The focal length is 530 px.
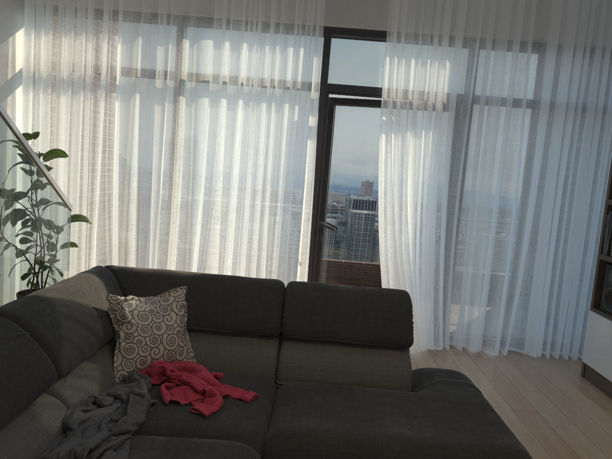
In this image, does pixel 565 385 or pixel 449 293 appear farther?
pixel 449 293

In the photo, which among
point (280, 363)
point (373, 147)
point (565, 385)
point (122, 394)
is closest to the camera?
point (122, 394)

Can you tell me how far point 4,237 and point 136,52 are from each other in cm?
242

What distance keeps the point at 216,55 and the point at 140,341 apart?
8.27 feet

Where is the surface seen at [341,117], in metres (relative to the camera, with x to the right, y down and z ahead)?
(0.30, -0.96, 4.55)

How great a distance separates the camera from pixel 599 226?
4151 millimetres

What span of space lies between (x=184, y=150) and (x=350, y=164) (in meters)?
1.40

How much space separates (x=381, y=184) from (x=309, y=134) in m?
0.67

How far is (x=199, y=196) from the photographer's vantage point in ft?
14.1

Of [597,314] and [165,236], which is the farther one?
[165,236]

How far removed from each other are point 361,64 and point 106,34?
2.00 metres

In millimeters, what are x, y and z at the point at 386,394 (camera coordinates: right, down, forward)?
(350, 718, 2311)

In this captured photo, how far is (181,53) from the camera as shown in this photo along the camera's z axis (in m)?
4.18

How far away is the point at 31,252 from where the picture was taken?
94.8 inches

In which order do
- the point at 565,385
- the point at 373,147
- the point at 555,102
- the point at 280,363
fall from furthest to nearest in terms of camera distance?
the point at 373,147
the point at 555,102
the point at 565,385
the point at 280,363

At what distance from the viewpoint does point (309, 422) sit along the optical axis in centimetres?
196

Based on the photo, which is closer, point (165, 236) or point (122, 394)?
point (122, 394)

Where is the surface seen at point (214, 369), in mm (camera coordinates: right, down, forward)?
(-435, 664, 2513)

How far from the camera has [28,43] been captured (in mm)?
4064

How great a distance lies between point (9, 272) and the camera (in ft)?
7.37

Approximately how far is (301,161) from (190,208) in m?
0.96

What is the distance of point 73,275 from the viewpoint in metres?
4.26

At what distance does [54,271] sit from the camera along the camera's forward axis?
264 centimetres
